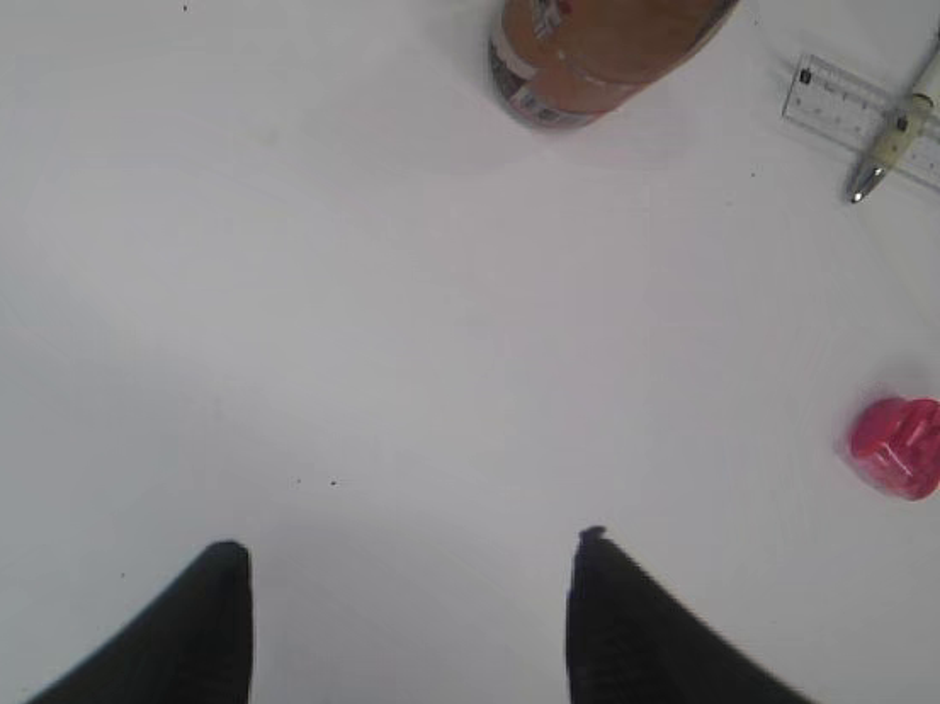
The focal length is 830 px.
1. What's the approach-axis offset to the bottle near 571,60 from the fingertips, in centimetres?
About 18.7cm
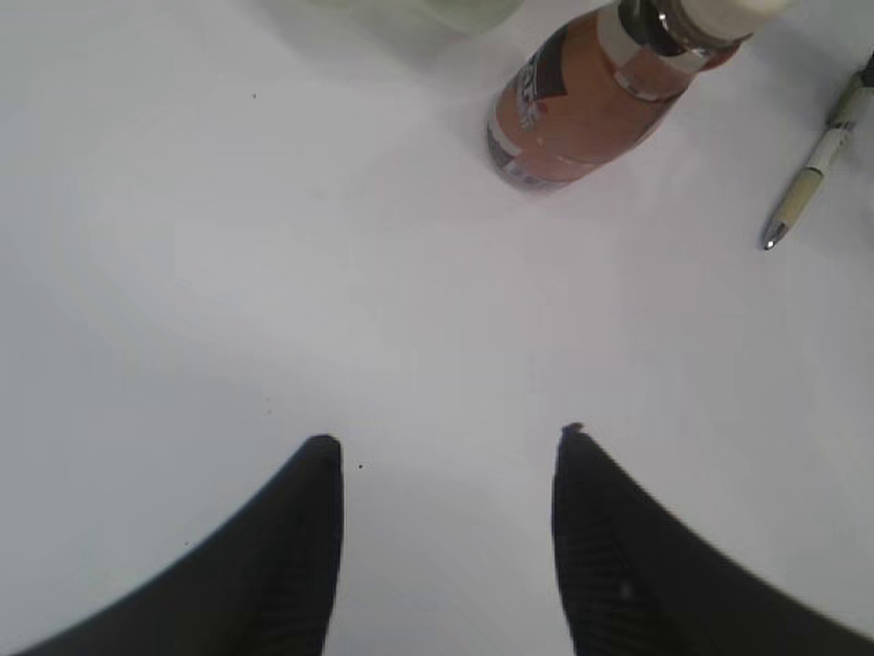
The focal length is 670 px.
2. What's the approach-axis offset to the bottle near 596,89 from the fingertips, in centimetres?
About 15.2cm
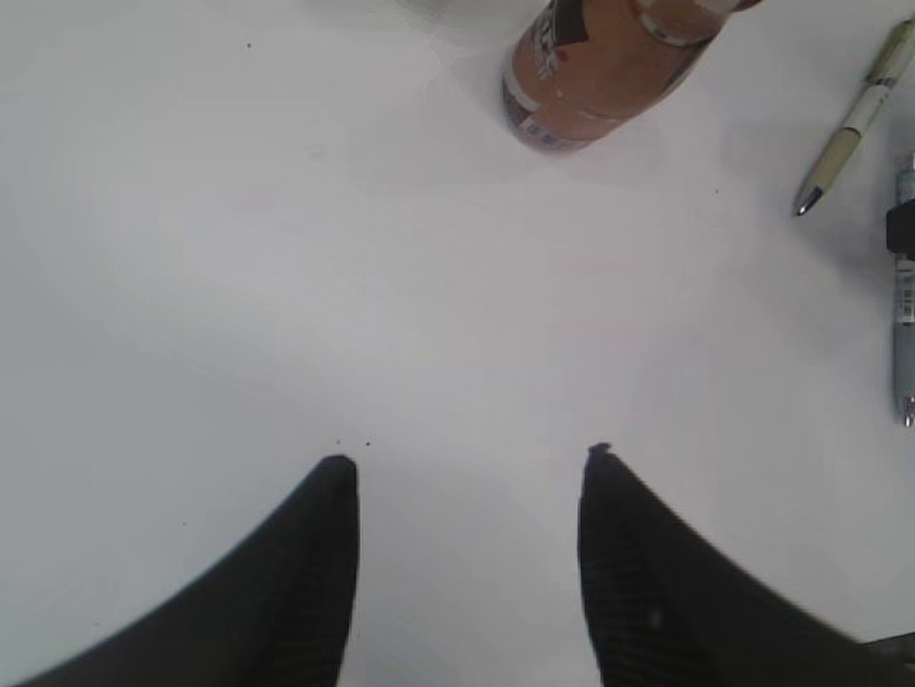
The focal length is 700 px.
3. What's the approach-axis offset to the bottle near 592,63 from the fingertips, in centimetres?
About 16.4cm
